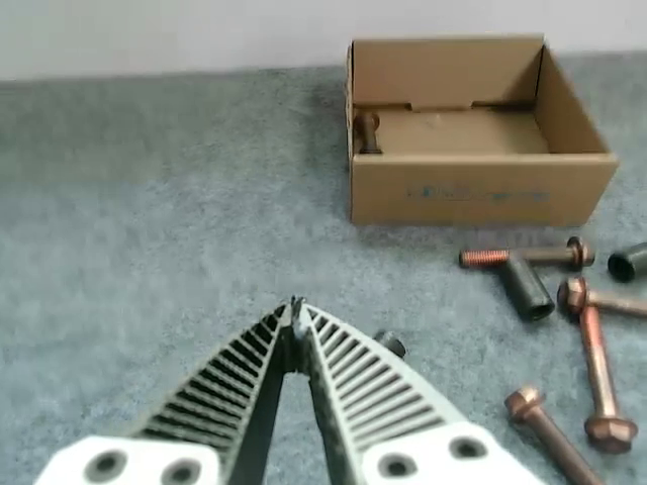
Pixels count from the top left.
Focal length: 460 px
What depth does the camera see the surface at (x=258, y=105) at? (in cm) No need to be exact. 40 centimetres or so.
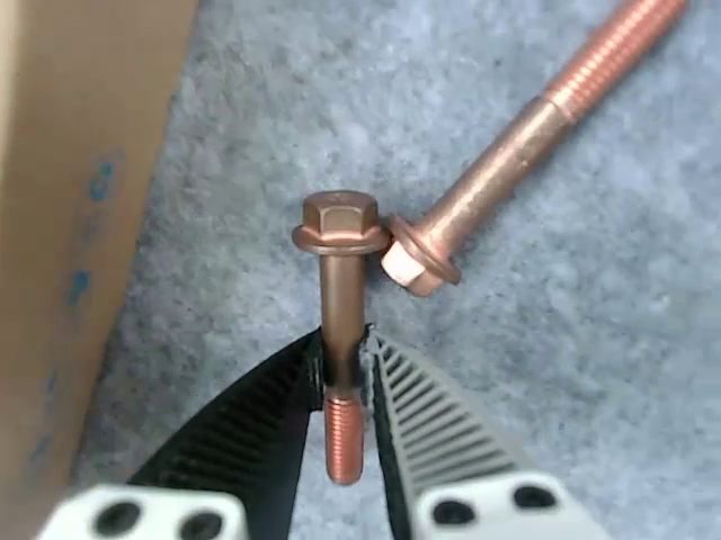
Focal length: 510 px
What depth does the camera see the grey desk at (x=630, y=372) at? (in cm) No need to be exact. 13 centimetres or so.
